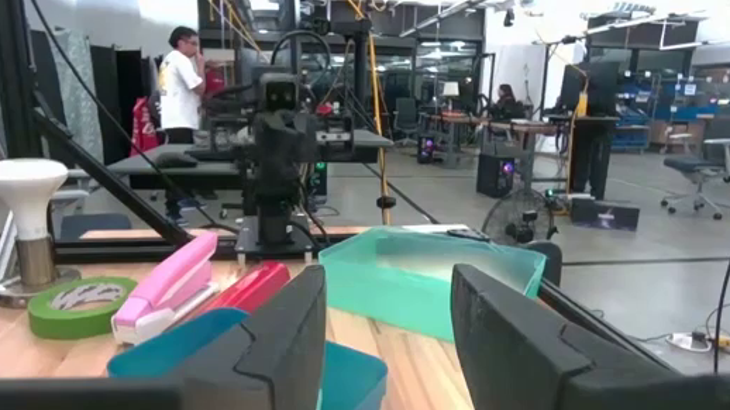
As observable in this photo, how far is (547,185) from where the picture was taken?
4.626 metres

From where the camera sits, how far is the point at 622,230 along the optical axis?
12.790 feet

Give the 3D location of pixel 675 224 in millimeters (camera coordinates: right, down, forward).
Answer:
(2751, 175, 4100)

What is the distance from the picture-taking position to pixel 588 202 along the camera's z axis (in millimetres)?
3869

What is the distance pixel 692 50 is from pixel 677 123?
820 mm

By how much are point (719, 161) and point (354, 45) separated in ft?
13.222

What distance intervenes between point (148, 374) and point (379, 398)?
0.610 feet

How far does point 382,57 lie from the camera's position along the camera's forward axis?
5.589 meters

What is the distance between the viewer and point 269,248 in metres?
0.736

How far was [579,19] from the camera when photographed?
16.830 ft

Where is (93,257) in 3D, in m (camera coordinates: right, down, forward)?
(-0.426, 0.082, 0.696)

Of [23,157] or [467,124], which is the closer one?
[23,157]

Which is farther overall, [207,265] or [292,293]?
[207,265]

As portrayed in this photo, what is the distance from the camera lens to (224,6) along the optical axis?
4909mm

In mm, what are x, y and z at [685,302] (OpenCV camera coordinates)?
(1800, 547, 2600)

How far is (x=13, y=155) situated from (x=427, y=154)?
5495mm

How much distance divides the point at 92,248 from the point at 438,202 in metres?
3.846

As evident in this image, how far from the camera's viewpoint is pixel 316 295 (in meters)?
0.085

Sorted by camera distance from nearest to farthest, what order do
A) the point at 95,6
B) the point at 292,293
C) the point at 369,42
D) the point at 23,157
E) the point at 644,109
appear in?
the point at 292,293, the point at 23,157, the point at 369,42, the point at 95,6, the point at 644,109

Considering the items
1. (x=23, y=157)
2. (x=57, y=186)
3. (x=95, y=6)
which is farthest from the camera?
(x=95, y=6)

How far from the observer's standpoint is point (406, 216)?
384.1 cm

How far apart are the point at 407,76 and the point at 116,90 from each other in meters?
3.383

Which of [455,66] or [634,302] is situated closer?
[634,302]
